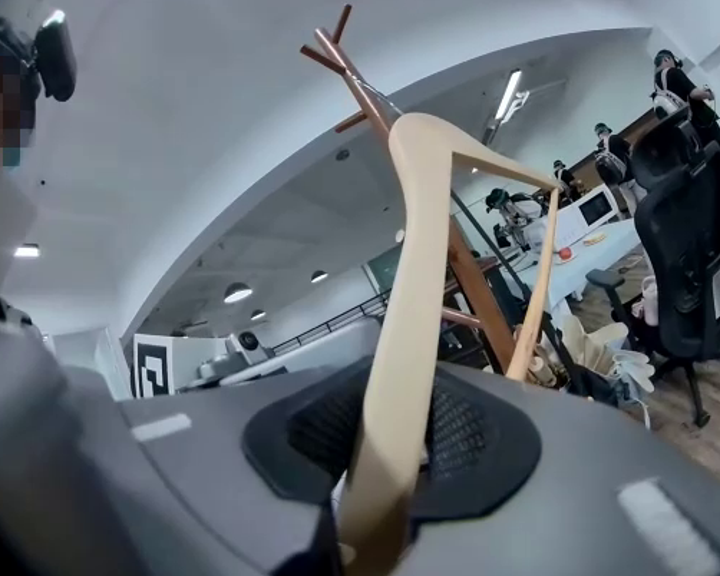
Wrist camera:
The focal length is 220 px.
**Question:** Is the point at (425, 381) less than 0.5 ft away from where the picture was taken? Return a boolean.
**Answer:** True

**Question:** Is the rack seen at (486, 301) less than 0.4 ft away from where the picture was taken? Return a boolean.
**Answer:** False

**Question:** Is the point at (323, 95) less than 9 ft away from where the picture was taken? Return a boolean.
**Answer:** True

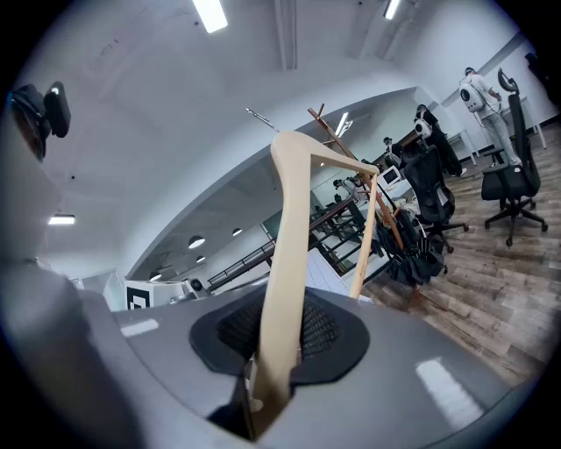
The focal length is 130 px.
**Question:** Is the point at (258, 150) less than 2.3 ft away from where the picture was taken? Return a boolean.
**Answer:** False

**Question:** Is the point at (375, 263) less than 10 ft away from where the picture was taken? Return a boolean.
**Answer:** True

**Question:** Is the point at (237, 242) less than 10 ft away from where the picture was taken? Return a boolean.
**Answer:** False

